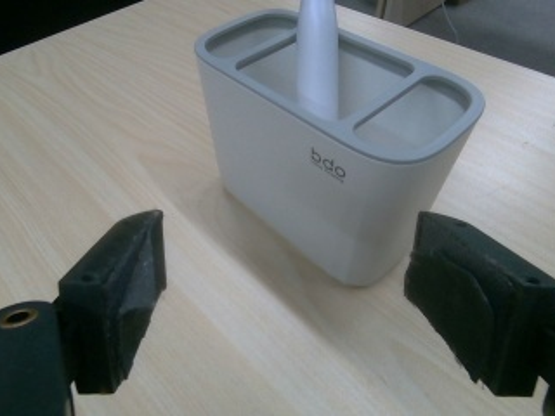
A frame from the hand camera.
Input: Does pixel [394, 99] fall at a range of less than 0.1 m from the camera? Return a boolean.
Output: False
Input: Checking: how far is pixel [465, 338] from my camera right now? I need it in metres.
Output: 0.079 m
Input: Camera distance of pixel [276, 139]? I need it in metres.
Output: 0.191 m
